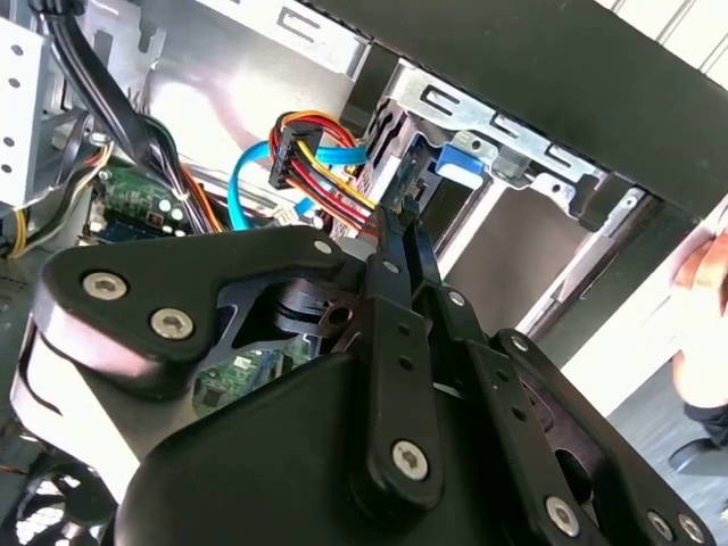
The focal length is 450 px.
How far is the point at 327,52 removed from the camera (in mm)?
130

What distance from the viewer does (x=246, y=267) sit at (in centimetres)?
9.0

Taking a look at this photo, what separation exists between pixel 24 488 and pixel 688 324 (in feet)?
1.812

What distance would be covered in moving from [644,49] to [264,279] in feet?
0.416

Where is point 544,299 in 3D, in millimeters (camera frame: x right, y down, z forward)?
(74, 12, 182)

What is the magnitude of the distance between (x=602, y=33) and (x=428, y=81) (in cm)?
5.0

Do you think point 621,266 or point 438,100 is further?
point 621,266

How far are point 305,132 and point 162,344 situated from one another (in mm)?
115

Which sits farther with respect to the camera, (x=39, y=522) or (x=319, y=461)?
(x=39, y=522)

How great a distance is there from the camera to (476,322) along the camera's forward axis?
0.117 m

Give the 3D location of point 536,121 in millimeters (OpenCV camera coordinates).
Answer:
(54, -46, 139)

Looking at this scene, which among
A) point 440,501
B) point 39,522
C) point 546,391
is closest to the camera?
point 440,501

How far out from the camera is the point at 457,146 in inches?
6.19

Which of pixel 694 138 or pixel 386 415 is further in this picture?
pixel 694 138

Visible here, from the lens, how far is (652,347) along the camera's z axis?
428 mm

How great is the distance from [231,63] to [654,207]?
0.252m

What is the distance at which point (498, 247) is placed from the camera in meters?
0.270

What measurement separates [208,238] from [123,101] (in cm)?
12.6

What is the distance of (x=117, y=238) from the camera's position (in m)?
0.303

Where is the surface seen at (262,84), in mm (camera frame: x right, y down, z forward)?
(-66, -122, 294)

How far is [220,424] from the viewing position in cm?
6.4

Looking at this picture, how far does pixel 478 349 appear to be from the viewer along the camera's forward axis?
0.099 m

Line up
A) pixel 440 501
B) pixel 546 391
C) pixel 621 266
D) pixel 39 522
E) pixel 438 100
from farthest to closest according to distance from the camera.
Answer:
pixel 39 522, pixel 621 266, pixel 438 100, pixel 546 391, pixel 440 501
